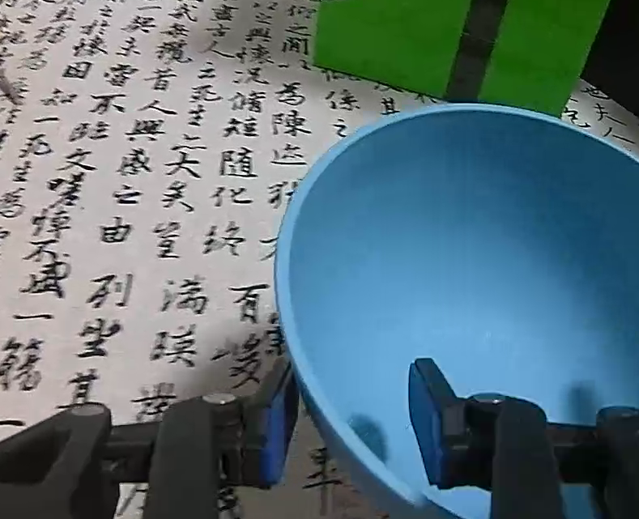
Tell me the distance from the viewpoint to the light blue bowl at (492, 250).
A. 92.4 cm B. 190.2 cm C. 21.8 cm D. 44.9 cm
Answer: C
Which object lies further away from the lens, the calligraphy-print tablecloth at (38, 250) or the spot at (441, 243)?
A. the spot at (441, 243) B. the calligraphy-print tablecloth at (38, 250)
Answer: B
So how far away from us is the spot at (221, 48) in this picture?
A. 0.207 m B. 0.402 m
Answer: B
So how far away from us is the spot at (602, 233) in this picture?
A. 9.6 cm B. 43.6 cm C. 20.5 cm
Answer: C
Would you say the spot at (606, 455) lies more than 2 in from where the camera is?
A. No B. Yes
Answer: B
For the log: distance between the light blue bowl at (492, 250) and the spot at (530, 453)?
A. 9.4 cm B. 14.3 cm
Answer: B
